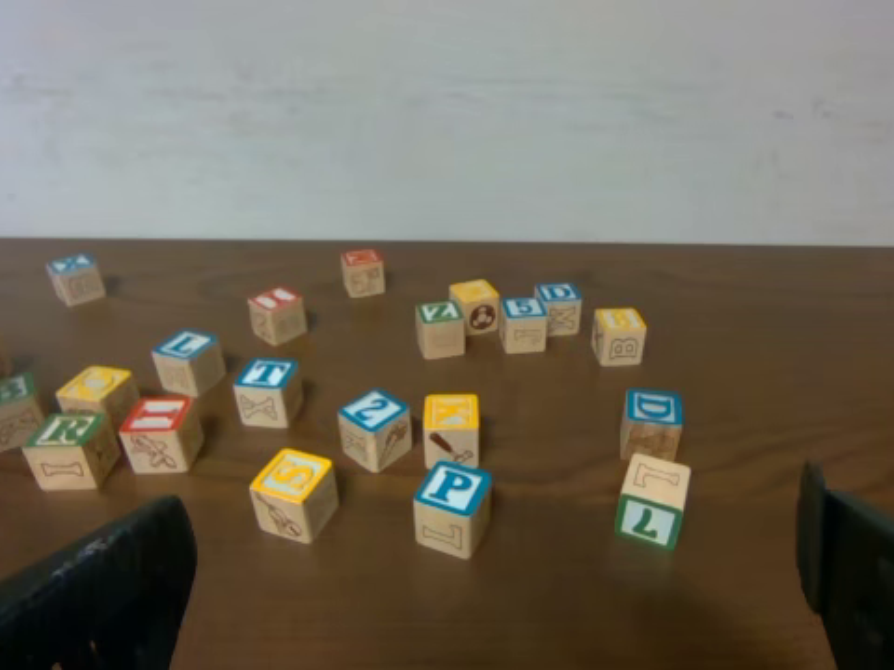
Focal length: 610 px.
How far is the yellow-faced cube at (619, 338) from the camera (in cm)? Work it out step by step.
Physical span ≈ 4.0 cm
Edges: (619, 309), (619, 365)
Span in the image = 365 − 309 = 56 px
Distance = focal length × physical span ÷ span in the image = 610 × 4.0 ÷ 56 = 43.6 cm
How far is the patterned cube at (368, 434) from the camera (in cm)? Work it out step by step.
Physical span ≈ 4.6 cm
Edges: (344, 451), (407, 407)
Span in the image = √((407 − 344)² + (451 − 407)²) = 77 px
Distance = focal length × physical span ÷ span in the image = 610 × 4.6 ÷ 77 = 36.4 cm
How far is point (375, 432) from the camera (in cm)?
32.5
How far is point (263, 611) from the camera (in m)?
0.269
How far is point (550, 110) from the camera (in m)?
0.564
